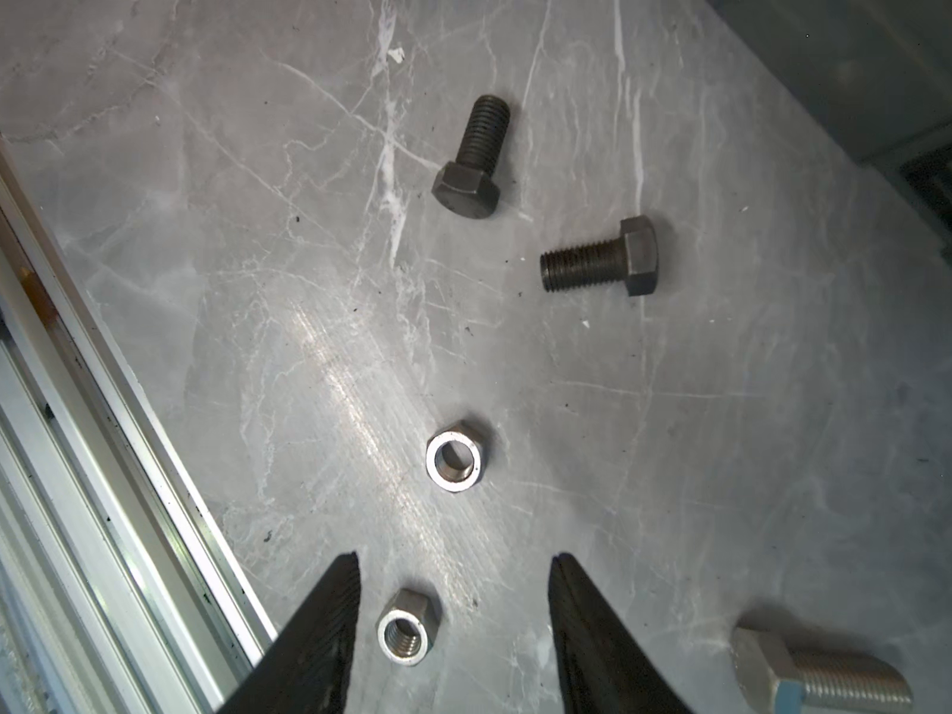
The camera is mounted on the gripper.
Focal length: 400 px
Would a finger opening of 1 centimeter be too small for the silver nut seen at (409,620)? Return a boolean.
True

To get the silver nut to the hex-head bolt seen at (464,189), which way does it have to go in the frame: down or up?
up

